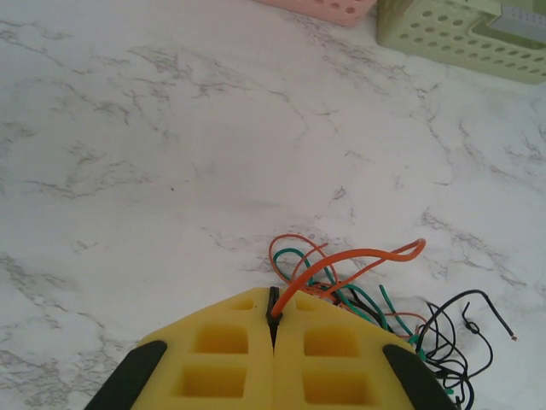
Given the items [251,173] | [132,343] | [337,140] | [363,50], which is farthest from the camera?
[363,50]

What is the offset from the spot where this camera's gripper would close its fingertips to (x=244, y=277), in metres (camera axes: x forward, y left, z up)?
(0.156, 0.021, -0.025)

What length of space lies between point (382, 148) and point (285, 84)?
0.10 meters

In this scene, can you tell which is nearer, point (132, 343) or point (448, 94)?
point (132, 343)

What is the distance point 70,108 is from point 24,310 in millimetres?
142

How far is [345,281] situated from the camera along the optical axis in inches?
10.36

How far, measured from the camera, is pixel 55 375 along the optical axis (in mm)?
213

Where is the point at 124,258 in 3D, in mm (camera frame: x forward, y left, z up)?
(234, 103, -38)

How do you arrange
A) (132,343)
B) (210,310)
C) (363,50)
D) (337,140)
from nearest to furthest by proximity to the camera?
(210,310), (132,343), (337,140), (363,50)

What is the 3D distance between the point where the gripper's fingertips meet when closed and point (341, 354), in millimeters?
26

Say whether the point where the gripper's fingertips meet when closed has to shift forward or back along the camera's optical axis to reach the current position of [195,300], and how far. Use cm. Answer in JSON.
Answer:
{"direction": "forward", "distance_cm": 14.5}

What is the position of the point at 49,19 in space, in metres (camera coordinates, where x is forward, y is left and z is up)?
(0.248, 0.167, 0.139)

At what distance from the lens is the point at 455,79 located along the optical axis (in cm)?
33.1

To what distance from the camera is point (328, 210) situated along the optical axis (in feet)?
0.91

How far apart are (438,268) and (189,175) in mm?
226

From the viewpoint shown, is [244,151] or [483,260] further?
[483,260]

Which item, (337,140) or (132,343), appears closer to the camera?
(132,343)

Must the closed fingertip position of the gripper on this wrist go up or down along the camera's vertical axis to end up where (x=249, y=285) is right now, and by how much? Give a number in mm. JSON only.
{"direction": "down", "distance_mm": 31}

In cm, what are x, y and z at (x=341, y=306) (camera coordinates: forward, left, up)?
(26.0, -5.5, -8.0)

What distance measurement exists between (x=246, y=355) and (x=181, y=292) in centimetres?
19.1

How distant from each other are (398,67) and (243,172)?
187mm

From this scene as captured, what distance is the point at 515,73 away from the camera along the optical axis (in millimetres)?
332

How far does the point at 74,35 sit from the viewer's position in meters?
0.25

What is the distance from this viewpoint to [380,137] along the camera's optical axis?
0.981ft

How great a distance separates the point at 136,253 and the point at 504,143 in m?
0.36

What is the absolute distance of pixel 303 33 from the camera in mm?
298

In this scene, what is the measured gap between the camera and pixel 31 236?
0.22 meters
